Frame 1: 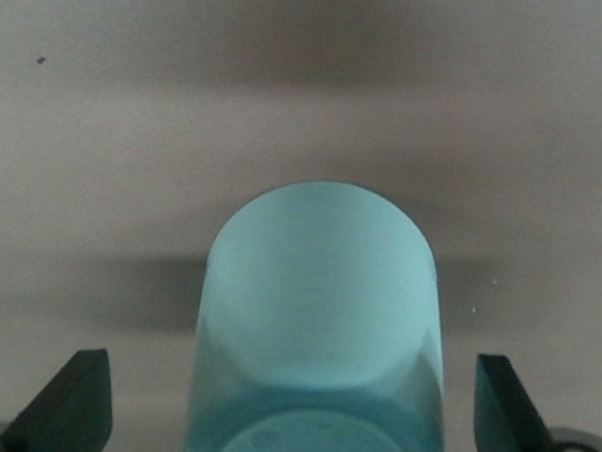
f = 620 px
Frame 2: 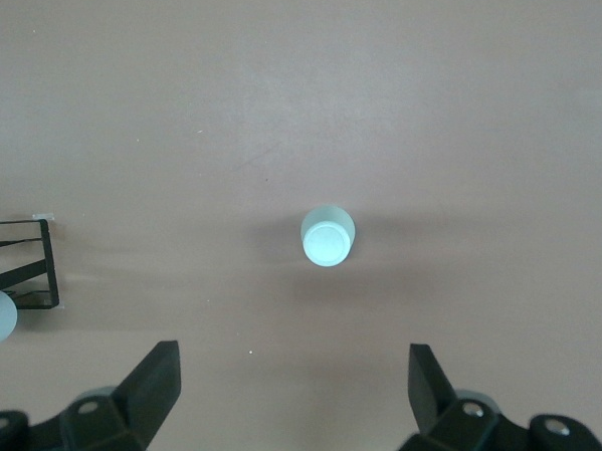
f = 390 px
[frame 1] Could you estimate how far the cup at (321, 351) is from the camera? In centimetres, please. Around 12.1 centimeters.
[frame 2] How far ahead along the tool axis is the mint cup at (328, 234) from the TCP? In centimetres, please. 28.8 centimeters along the approach axis.
